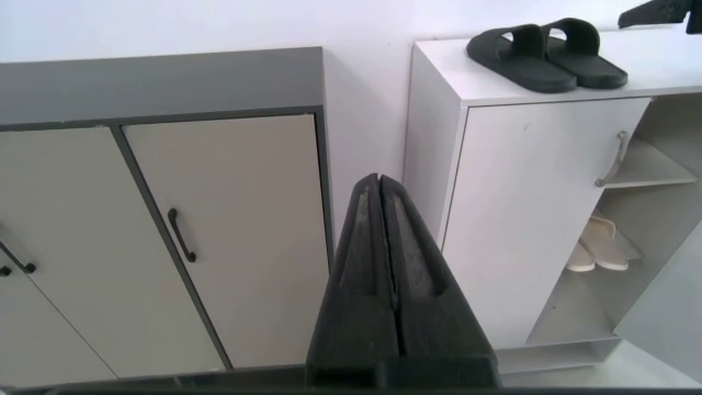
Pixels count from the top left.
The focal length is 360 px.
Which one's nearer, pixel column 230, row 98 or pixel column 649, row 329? pixel column 230, row 98
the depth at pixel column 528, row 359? about 104.2 centimeters
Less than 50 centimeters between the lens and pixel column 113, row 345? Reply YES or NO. NO
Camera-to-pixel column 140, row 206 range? about 56.6 centimeters
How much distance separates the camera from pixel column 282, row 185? about 55.8 centimeters
